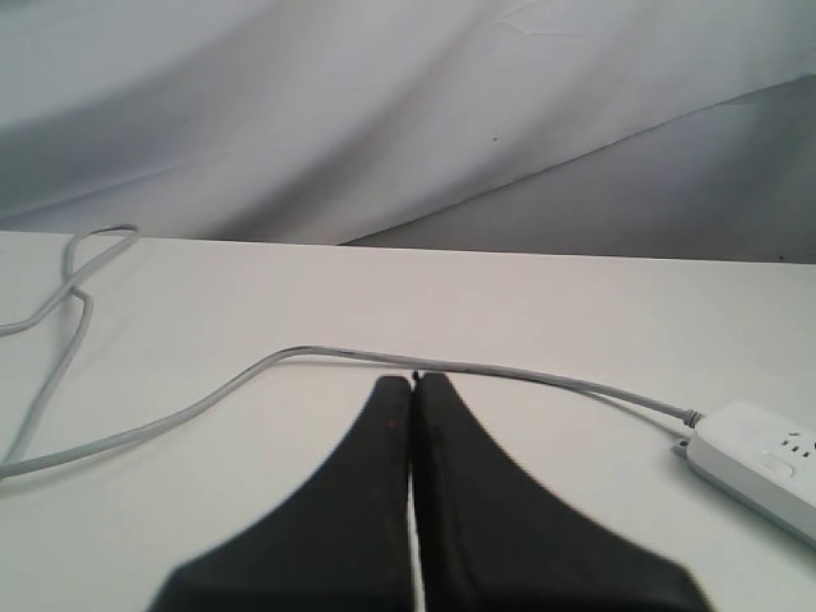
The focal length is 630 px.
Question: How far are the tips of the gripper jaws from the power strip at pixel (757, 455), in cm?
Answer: 34.4 centimetres

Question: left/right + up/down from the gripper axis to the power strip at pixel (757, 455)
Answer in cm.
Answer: right: 21.0 centimetres / down: 16.2 centimetres

